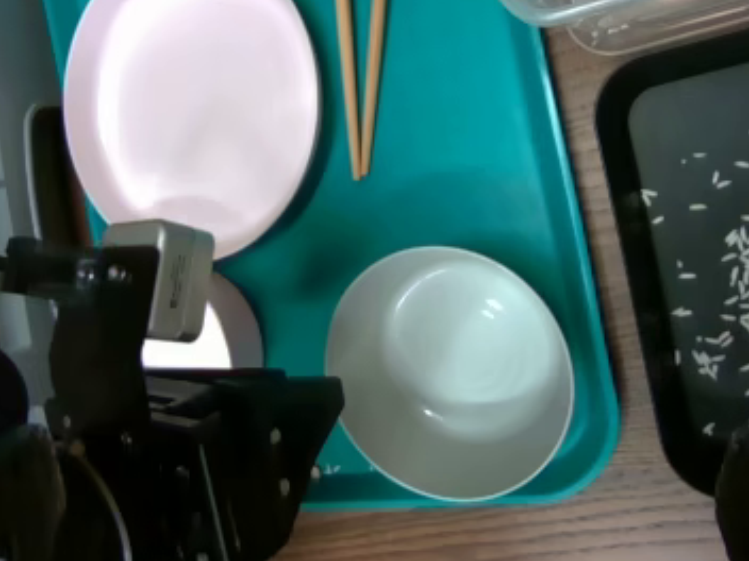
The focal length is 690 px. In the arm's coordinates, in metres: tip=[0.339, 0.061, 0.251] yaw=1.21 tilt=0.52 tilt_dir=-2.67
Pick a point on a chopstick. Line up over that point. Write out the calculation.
Chopstick: at (371, 109)
Spot straight below the gripper: (595, 244)
Error right in the image ≈ -0.117 m
Error up in the image ≈ 0.066 m
Image right, in the arm's axes = (cos(yaw), sin(yaw)) = (cos(1.21), sin(1.21)) = (0.353, 0.936)
Image up, in the arm's axes = (-sin(yaw), cos(yaw)) = (-0.936, 0.353)
Move = error right · image right + error up · image up = -0.117 · (0.353, 0.936) + 0.066 · (-0.936, 0.353) = (-0.103, -0.086) m
Target = tip + move = (0.339, 0.061) + (-0.103, -0.086) = (0.236, -0.025) m
Length of the move = √((-0.103)² + (-0.086)²) = 0.134 m
Lined up to begin with (within 0.02 m)? 0.134 ≥ 0.02, so no
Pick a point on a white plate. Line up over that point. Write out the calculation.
White plate: at (190, 69)
Spot straight below the gripper: (595, 244)
Error right in the image ≈ -0.239 m
Error up in the image ≈ 0.093 m
Image right, in the arm's axes = (cos(yaw), sin(yaw)) = (cos(1.21), sin(1.21)) = (0.353, 0.936)
Image up, in the arm's axes = (-sin(yaw), cos(yaw)) = (-0.936, 0.353)
Move = error right · image right + error up · image up = -0.239 · (0.353, 0.936) + 0.093 · (-0.936, 0.353) = (-0.171, -0.191) m
Target = tip + move = (0.339, 0.061) + (-0.171, -0.191) = (0.168, -0.130) m
Length of the move = √((-0.171)² + (-0.191)²) = 0.256 m
Lined up to begin with (within 0.02 m)? 0.256 ≥ 0.02, so no
